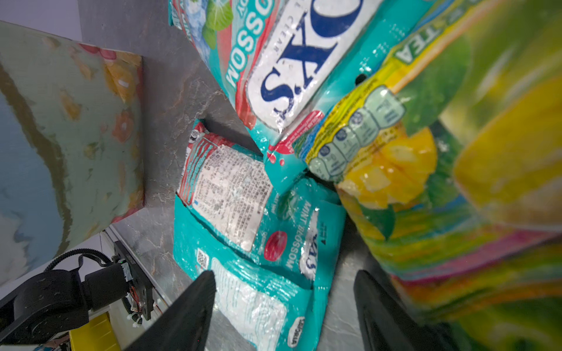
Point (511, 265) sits 2 inches from the camera.
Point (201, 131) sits 6 inches from the camera.
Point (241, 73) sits 4 inches from the camera.
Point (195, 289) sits 3 inches from the camera.
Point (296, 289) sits 4 inches from the camera.
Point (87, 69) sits 7 inches from the camera.
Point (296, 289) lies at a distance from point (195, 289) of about 2 inches.
